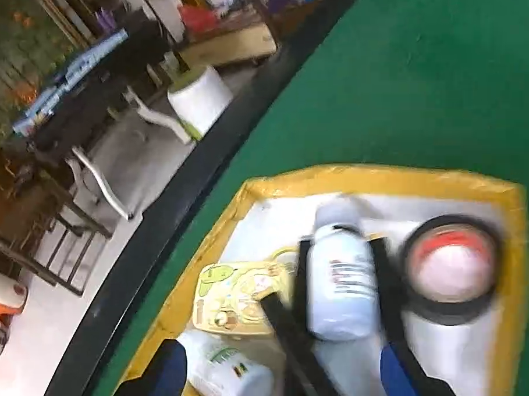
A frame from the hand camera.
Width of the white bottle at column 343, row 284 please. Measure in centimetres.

3.4 centimetres.

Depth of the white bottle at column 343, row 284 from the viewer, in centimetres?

17.4 centimetres.

